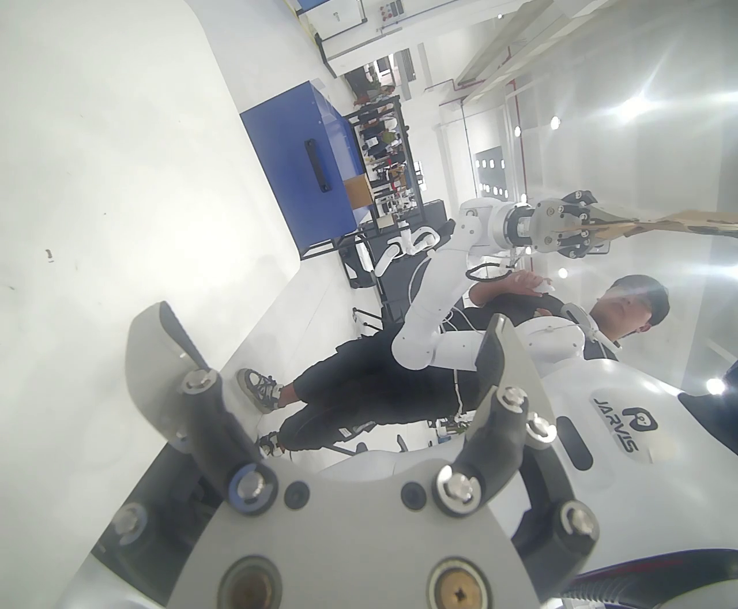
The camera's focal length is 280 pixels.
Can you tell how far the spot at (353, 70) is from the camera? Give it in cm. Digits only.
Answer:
576.4
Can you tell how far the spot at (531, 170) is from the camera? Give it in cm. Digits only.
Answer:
591.8
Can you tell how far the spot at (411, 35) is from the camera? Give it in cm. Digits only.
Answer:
469.4
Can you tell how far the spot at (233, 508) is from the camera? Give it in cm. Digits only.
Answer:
5.5
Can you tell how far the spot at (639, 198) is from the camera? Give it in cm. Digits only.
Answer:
389.8
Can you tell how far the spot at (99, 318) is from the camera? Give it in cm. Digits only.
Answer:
25.2
